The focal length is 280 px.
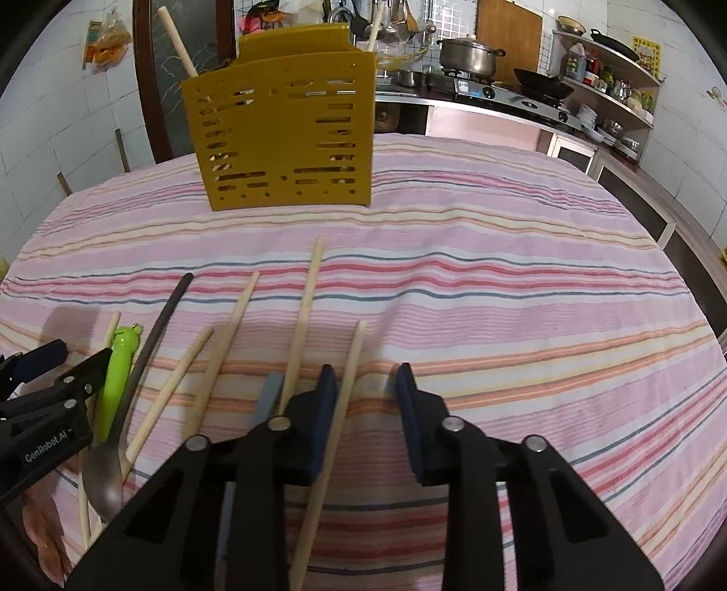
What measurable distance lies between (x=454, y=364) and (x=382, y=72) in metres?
1.45

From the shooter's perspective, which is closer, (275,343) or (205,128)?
(275,343)

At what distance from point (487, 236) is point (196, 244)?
22.6 cm

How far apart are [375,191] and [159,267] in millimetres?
194

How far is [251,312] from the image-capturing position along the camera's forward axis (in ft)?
0.48

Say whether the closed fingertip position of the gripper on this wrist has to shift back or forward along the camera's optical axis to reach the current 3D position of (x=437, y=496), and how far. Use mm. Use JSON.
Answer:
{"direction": "back", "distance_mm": 41}

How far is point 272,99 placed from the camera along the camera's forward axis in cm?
15.8

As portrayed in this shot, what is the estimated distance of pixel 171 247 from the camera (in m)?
0.19

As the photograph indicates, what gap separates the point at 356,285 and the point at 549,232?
0.19 meters

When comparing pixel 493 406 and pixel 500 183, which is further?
pixel 500 183

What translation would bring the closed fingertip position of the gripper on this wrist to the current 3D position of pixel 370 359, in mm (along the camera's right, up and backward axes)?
(2, 8, -2)

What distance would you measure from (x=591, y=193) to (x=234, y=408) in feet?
1.56

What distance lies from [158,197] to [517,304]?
14.48 inches

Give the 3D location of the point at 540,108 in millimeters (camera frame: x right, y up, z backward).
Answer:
(752, 810, -806)

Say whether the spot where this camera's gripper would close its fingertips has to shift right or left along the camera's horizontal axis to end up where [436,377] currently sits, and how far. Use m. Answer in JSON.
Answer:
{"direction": "right", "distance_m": 0.032}

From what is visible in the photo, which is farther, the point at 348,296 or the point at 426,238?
the point at 426,238

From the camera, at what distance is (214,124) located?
0.546 feet

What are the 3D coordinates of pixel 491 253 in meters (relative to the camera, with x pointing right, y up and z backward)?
(0.090, 0.032, -0.182)

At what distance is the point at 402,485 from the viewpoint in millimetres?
91

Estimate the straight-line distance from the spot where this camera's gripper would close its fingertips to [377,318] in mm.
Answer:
32

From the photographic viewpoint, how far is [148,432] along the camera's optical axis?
9.6cm

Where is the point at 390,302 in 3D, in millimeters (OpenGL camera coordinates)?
(14, -2, -153)

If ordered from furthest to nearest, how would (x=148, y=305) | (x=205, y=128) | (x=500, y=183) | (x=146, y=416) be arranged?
(x=500, y=183)
(x=205, y=128)
(x=148, y=305)
(x=146, y=416)

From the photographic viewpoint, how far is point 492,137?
35.67 inches

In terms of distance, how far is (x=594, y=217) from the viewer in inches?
9.53

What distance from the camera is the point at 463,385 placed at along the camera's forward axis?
0.12 metres

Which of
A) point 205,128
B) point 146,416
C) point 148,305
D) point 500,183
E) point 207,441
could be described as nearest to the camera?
point 207,441
